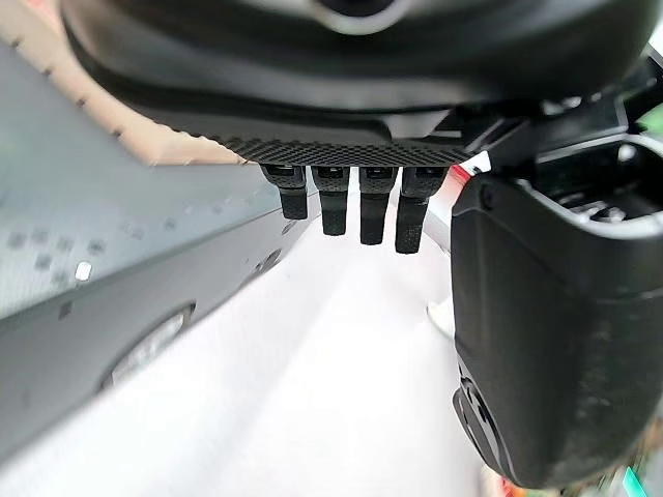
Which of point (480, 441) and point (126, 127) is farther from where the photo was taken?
point (126, 127)

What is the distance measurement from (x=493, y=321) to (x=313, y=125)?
0.065 meters

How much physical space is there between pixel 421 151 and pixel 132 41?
0.055 metres

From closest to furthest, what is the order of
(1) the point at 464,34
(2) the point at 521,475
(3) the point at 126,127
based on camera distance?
(1) the point at 464,34, (2) the point at 521,475, (3) the point at 126,127

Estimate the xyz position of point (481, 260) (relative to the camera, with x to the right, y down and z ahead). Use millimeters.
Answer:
(34, 0, 80)

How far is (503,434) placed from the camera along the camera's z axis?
0.088 metres

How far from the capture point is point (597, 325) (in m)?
0.059

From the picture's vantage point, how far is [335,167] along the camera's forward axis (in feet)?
0.307

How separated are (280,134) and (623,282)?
0.069m

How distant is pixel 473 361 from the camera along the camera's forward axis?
0.096 metres

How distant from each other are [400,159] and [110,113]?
0.511 meters

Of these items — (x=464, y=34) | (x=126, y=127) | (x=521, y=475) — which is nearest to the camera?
(x=464, y=34)

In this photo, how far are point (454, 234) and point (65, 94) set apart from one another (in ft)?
1.759

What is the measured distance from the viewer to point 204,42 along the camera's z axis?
0.152 feet

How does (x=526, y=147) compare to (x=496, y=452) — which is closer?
(x=526, y=147)

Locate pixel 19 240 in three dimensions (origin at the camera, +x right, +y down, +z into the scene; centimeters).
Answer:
(-24.7, -1.5, 23.6)

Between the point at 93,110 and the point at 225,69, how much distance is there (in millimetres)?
508

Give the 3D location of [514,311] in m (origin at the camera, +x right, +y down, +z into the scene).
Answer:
(0.039, 0.012, 0.074)

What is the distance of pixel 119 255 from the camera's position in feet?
0.965

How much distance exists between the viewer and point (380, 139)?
6.3 centimetres

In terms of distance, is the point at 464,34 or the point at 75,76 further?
the point at 75,76

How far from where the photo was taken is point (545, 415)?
2.88 inches

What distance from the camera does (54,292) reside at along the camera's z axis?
0.764 feet
